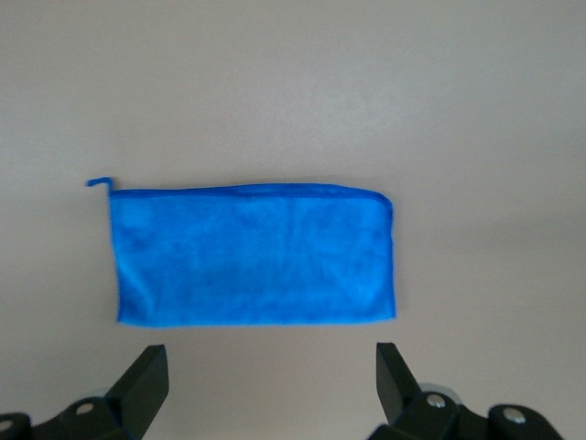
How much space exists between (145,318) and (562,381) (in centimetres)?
48.4

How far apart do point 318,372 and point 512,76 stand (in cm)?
37.0

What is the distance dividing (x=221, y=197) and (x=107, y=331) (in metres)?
0.198

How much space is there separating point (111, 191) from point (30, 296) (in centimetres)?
15.0

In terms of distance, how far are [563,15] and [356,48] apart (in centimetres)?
19.8

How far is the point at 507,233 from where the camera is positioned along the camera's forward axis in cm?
37.5

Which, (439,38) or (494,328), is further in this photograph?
(494,328)

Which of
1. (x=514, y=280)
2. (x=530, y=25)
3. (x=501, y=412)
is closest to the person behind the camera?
(x=501, y=412)

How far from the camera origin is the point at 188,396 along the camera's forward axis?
405 millimetres

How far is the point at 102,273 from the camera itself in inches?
14.78

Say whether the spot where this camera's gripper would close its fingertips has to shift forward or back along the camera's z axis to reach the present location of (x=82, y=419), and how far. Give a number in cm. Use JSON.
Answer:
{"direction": "back", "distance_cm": 6.5}

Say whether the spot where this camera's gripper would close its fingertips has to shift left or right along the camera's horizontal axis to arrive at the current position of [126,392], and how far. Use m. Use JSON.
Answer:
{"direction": "left", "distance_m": 0.044}

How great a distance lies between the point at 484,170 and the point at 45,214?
0.455 meters

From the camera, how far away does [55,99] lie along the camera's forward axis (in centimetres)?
34.0

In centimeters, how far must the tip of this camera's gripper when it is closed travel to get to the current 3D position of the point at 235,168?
23.0

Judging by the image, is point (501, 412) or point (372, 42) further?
point (372, 42)

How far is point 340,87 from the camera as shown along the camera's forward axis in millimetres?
343

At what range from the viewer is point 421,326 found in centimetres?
39.5

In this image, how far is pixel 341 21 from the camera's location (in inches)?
13.05

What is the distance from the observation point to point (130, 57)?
33.4 centimetres

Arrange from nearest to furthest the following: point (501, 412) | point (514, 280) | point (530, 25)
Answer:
point (501, 412), point (530, 25), point (514, 280)

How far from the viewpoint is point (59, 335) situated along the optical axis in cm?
38.8

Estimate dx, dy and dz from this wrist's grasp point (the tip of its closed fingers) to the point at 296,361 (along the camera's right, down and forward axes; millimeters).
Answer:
(12, 99, 236)

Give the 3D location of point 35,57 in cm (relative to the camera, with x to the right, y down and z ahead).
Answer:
(-24.6, -15.5, 33.2)

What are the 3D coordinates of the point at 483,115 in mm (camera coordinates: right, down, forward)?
(188, -105, 351)

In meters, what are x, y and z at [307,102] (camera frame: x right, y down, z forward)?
(0.012, -0.116, 0.345)

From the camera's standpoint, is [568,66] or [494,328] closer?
[568,66]
